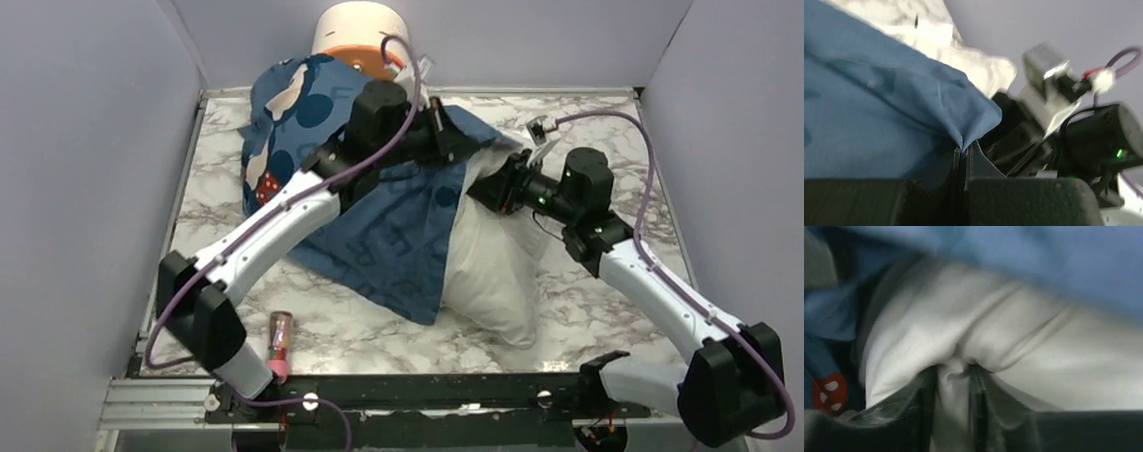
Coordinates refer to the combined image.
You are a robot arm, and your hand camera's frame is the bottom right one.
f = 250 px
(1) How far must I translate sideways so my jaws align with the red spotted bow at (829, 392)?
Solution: Approximately 8.4 cm to the left.
